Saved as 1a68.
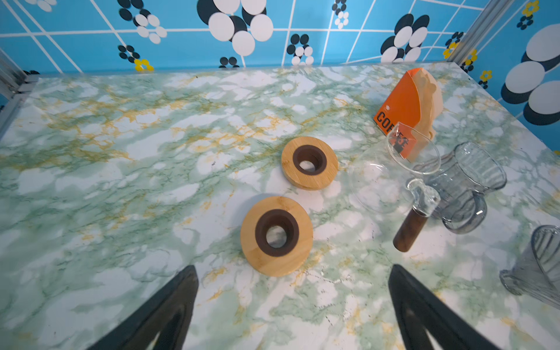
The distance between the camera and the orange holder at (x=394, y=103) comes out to 0.396 m.
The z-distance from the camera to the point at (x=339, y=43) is 0.556 m.
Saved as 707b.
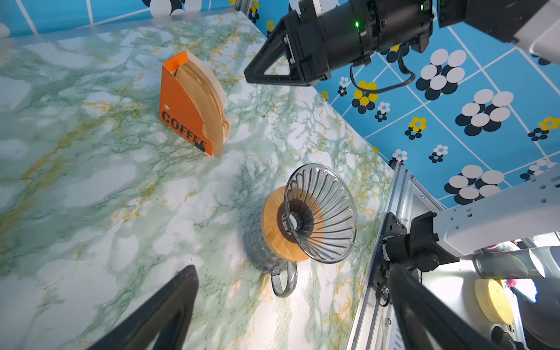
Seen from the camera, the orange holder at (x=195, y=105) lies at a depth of 0.296 m.
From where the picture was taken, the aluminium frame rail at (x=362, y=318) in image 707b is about 0.380 m away.
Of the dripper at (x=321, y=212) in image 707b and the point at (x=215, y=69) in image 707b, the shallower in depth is the dripper at (x=321, y=212) in image 707b.
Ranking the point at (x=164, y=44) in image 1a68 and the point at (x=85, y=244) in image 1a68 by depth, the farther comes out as the point at (x=164, y=44) in image 1a68.
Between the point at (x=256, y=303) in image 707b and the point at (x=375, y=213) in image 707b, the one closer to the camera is the point at (x=256, y=303) in image 707b.
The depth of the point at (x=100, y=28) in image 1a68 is 0.397 m.
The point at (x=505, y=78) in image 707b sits 0.449 m from the camera.
